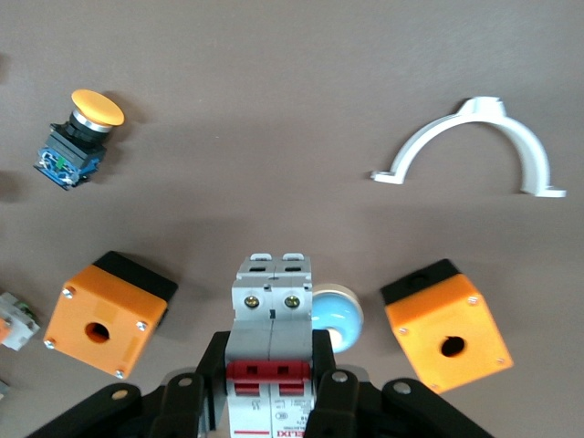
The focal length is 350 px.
Prompt: First claim: the breaker is nearer the camera than the blue dome. Second claim: the blue dome is nearer the camera than the breaker. Which is false, the second claim or the first claim?
Response: The second claim

Prompt: Reading this image like a line of English text, which would you reach first, the blue dome or the white clamp?
Response: The blue dome

Prompt: If this image were mirrored top-to-bottom, would the white clamp then be to the left or right of the blue dome?
Response: Right

Prompt: If the centre marker had to be moved to sit on the orange box seen at (109, 313), should the marker go left or right?
Response: Left

